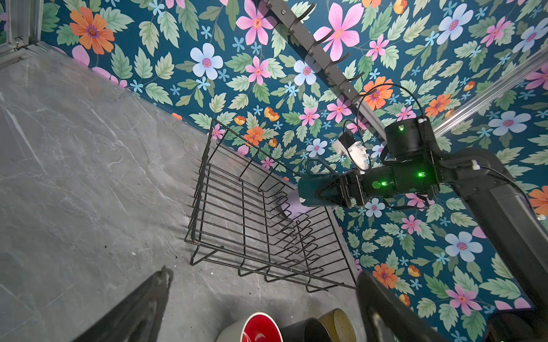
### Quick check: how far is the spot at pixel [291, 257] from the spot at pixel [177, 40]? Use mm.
about 636 mm

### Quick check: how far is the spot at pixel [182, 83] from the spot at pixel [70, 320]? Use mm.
about 535 mm

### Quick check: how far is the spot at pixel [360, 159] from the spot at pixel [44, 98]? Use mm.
about 644 mm

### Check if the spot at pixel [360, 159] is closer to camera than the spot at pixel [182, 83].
yes

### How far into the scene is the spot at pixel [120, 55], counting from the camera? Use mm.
about 501 mm

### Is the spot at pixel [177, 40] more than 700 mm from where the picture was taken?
no

